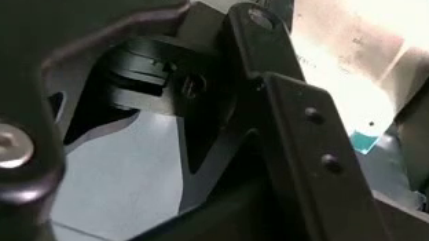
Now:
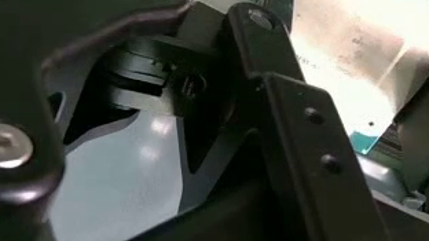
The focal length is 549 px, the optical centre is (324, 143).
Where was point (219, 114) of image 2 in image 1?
on the gripper
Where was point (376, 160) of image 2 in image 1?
hidden
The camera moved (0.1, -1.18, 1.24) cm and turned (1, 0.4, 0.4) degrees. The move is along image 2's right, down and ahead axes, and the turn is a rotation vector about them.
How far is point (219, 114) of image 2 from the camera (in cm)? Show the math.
In image 1: it moves with the camera, so can't triangulate
Depth ≈ 11.3 cm
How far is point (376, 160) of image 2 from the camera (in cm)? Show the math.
In image 1: hidden, so can't triangulate
Depth ≈ 29.5 cm
